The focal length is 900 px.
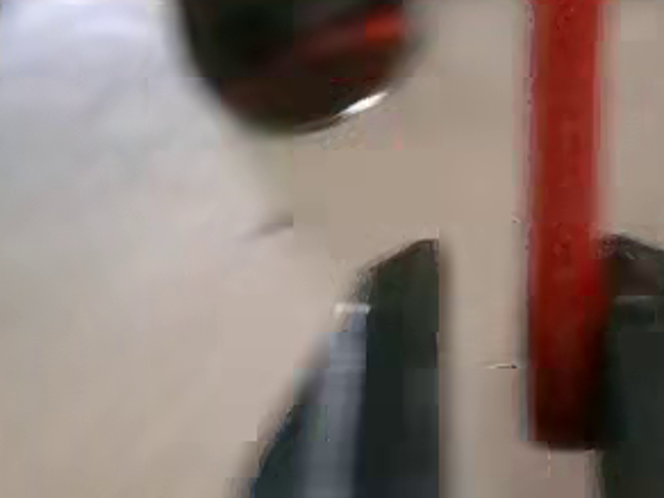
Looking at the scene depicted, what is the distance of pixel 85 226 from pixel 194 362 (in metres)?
0.059

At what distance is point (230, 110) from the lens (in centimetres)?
20.4

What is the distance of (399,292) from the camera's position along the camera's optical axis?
0.082 m

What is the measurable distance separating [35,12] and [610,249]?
0.825 feet

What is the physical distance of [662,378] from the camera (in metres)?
0.068

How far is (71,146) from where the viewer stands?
23.6 centimetres

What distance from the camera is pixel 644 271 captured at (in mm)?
81

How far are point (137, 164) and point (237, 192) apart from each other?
0.033m

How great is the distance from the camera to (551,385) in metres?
0.080

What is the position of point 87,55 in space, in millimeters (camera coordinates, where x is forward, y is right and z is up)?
(264, -70, 56)

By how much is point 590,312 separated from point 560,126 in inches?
0.66

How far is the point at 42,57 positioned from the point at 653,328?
23.5 centimetres

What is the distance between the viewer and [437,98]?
20.2cm

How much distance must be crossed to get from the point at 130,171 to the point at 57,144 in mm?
29

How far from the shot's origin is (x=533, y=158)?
0.074 m

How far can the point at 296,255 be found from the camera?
183 mm

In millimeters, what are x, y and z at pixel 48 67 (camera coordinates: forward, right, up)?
(266, -82, 53)

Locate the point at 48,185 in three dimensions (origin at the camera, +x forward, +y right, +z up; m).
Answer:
(0.227, -0.069, 0.016)
